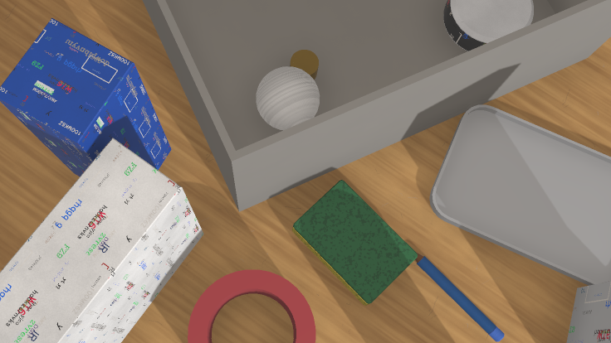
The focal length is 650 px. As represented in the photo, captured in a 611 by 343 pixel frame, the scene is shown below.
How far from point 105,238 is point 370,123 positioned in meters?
0.234

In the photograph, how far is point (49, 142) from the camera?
19.97 inches

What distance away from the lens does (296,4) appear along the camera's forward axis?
0.690 meters

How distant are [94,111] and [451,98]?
0.314m

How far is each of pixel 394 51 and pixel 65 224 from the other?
39.1 centimetres

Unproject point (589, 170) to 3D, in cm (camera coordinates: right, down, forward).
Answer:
(28.2, -0.1, 66.0)

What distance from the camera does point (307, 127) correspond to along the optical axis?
47.6 cm

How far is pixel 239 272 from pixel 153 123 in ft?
0.488

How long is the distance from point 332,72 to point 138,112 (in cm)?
23.6

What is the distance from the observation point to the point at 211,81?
2.166 feet

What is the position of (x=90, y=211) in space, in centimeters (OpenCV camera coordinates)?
(-14.7, 2.7, 43.7)

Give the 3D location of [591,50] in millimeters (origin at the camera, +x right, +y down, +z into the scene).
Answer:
(288, -123, 670)

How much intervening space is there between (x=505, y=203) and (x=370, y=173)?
0.135 m

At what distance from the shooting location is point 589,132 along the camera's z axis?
675 millimetres

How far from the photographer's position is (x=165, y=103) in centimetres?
65.4

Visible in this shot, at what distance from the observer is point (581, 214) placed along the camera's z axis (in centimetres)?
64.7

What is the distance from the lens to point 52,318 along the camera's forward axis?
41.6cm

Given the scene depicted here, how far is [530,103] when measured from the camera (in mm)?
680
